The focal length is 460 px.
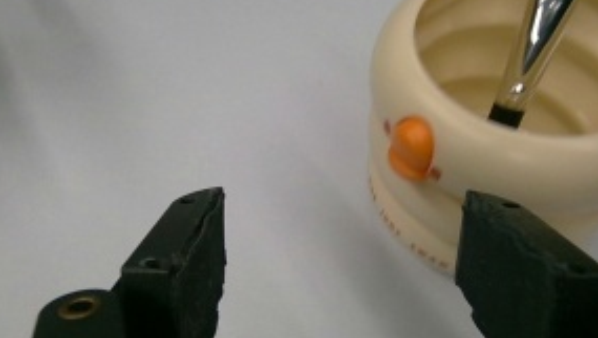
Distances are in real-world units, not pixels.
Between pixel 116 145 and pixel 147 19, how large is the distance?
0.108 m

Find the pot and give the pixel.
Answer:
[536, 114]

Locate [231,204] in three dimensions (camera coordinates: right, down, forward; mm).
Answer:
(-35, 19, 239)

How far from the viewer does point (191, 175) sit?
0.253 meters

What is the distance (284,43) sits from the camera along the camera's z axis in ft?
0.975

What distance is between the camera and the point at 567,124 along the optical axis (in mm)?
203

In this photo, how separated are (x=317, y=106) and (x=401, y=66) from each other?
122 millimetres

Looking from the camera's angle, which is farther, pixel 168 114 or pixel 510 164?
pixel 168 114

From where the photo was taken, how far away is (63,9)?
345mm

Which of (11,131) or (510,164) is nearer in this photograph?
(510,164)

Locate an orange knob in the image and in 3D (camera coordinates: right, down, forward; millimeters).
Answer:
(412, 148), at (34, -6, 140)

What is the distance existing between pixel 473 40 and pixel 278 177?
114mm

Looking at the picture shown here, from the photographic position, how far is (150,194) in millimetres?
250

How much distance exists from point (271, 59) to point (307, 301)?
155mm

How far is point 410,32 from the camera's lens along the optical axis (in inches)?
5.89

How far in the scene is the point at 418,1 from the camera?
0.159m

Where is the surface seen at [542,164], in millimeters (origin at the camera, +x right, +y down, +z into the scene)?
(68, -1, 127)

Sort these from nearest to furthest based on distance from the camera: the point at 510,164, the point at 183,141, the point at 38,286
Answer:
the point at 510,164
the point at 38,286
the point at 183,141

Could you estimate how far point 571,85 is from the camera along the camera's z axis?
194mm
